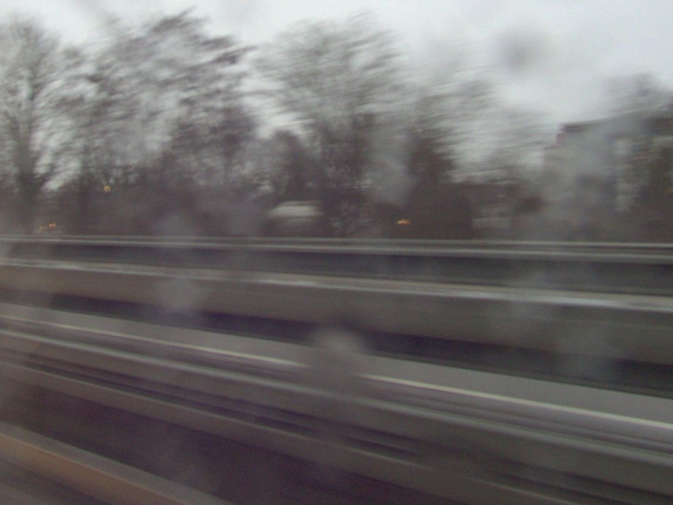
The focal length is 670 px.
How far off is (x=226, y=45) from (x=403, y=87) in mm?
20741

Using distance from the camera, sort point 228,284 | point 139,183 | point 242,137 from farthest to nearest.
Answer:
1. point 139,183
2. point 242,137
3. point 228,284

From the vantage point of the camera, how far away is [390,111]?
856 inches

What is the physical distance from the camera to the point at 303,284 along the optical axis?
14.4ft

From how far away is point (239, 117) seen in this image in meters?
29.8

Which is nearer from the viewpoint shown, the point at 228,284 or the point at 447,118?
the point at 228,284

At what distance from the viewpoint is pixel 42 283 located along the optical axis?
13.9m

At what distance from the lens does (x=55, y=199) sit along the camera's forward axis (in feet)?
104

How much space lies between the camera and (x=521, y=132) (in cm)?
2086

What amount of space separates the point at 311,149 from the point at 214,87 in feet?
20.2

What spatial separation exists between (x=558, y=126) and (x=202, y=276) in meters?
19.3

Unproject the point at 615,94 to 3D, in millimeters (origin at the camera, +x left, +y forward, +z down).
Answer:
(-14345, 37857, -8086)

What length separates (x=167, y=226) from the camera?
87.7ft

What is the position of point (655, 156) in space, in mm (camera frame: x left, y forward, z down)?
(-15598, 36555, -4726)

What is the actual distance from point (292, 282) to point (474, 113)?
62.8 ft

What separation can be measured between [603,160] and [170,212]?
2244cm

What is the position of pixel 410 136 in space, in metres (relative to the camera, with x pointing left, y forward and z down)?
(-2.33, 22.55, -3.70)

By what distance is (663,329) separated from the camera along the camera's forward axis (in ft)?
7.83

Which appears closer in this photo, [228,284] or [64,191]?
[228,284]

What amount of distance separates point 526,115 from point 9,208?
28.5 m

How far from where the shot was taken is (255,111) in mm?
30146

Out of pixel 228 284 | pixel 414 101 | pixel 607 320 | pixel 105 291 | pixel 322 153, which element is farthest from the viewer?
pixel 322 153

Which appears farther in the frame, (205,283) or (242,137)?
(242,137)
